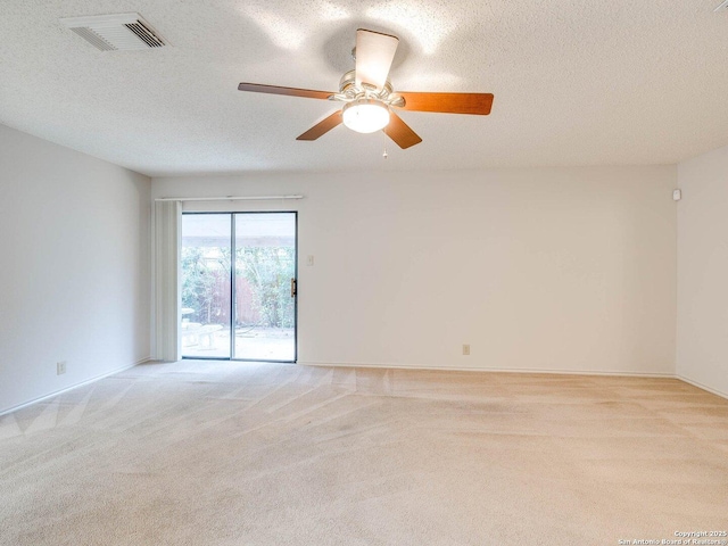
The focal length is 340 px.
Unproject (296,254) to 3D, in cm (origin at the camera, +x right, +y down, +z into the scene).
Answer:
(-88, -24, 441)

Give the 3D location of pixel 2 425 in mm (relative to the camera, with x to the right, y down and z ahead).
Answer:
(-2847, 1206, 2668)

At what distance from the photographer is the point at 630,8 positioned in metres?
1.53

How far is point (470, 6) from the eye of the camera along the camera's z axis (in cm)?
153

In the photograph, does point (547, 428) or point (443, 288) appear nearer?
point (547, 428)

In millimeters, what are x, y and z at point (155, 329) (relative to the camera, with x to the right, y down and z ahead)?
(-2824, 762, 4578)

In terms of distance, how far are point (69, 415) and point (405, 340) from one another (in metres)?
3.34

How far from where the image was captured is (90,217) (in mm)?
3688

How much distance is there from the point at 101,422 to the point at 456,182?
426 cm

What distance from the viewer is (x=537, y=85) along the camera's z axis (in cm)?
218

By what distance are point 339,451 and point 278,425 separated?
63 cm

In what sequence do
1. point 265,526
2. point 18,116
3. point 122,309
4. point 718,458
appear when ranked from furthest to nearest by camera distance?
point 122,309, point 18,116, point 718,458, point 265,526

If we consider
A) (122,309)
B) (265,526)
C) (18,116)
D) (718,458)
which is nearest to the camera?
(265,526)

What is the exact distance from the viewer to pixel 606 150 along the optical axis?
3408mm

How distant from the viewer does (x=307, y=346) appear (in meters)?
4.38

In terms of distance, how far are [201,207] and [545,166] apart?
4375mm

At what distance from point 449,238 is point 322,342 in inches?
82.3

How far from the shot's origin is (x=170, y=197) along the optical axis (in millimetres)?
4527

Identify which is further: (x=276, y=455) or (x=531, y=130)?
(x=531, y=130)

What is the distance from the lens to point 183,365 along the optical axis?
431cm

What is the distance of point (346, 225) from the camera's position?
4336 millimetres

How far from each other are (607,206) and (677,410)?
2222 mm

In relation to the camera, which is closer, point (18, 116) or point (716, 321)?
point (18, 116)
